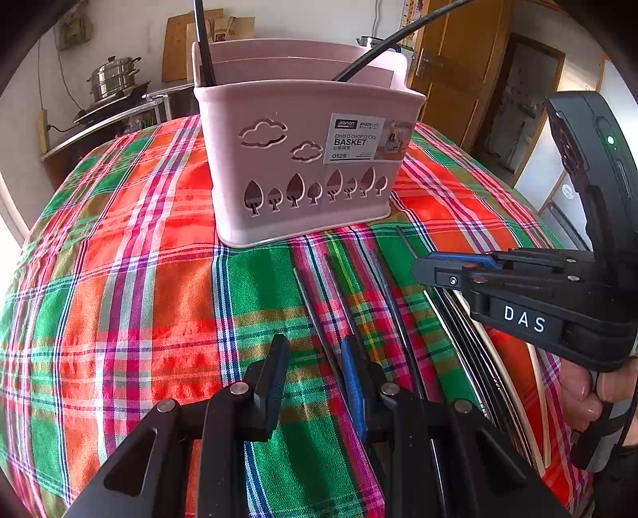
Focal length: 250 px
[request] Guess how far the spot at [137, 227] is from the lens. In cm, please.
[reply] approx. 16.4cm
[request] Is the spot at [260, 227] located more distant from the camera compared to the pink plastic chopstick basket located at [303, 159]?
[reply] yes
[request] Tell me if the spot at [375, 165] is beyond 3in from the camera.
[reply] yes
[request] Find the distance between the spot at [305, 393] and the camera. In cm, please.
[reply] approx. 11.3cm
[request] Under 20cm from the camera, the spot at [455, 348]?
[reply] yes
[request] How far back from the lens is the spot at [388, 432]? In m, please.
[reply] approx. 0.064m
